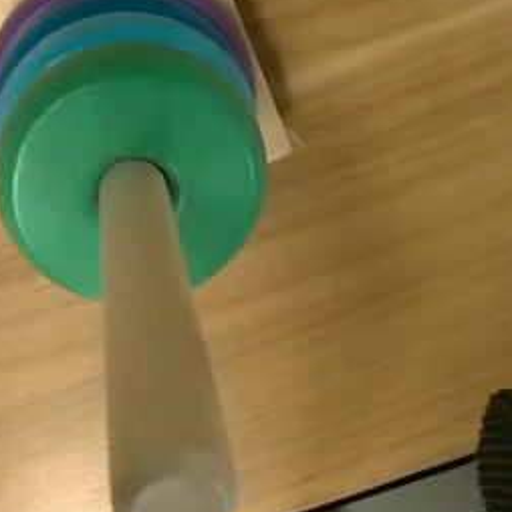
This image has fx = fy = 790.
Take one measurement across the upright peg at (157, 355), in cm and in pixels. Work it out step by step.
Actual size ≈ 1.4 cm
Edge pixels: (106, 360), (208, 352)
Size in pixels = √((208 − 106)² + (360 − 352)²) = 102 px
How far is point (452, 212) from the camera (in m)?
0.29
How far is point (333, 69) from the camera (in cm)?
26.5
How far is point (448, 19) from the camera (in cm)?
26.4
